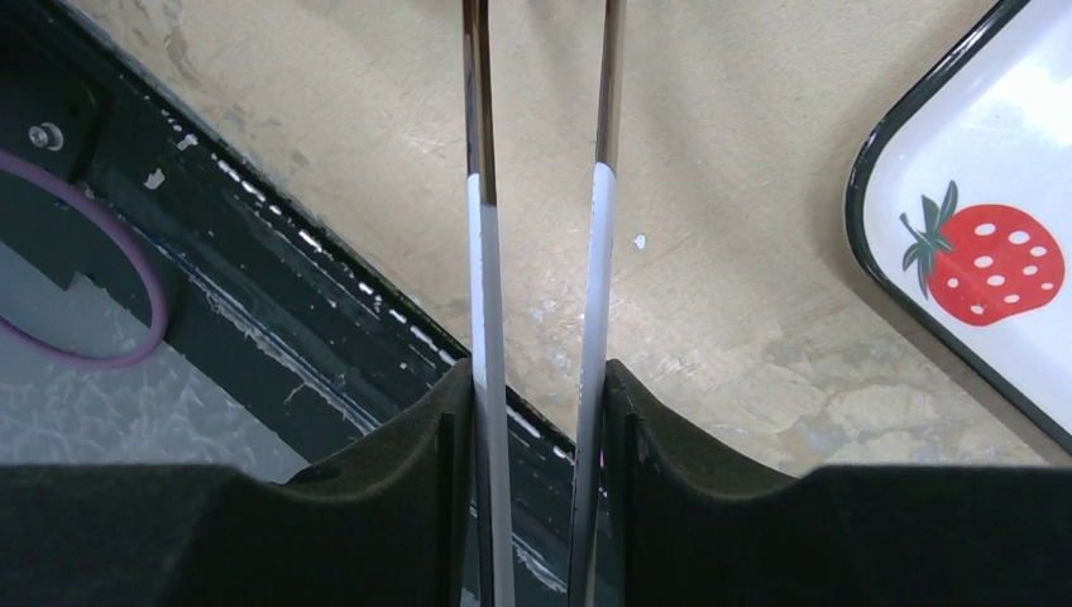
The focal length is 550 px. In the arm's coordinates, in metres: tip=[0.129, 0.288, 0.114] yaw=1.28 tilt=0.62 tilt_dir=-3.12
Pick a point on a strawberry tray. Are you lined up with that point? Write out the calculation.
Strawberry tray: pixel (958, 196)
Going straight down, the gripper lands at: (592, 278)
Error right in the picture ≈ 0.138 m
Error up in the picture ≈ 0.039 m
Picture right, in the arm's axes = (cos(yaw), sin(yaw)) = (cos(1.28), sin(1.28)) = (0.287, 0.958)
Picture up, in the arm's axes = (-sin(yaw), cos(yaw)) = (-0.958, 0.287)
Move = error right × picture right + error up × picture up = 0.138 × (0.287, 0.958) + 0.039 × (-0.958, 0.287) = (0.002, 0.143) m
Target = tip + move = (0.129, 0.288) + (0.002, 0.143) = (0.131, 0.431) m
Distance to move = √(0.002² + 0.143²) = 0.143 m
Lined up (within 0.02 m)? 0.143 ≥ 0.02, so no
